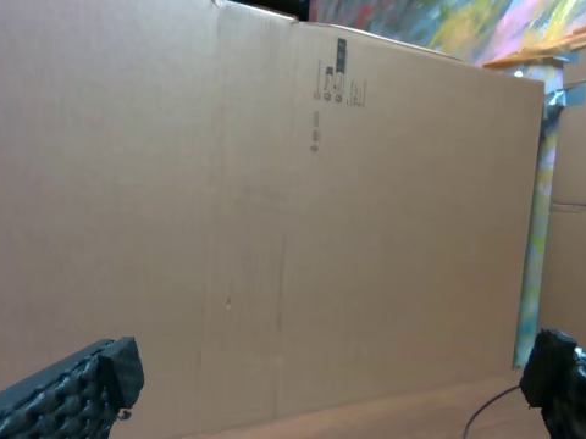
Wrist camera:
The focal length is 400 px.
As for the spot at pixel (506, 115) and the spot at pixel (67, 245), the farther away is the spot at pixel (506, 115).
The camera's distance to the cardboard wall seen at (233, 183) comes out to 70.8 cm.
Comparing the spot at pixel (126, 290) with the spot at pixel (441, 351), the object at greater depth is the spot at pixel (441, 351).
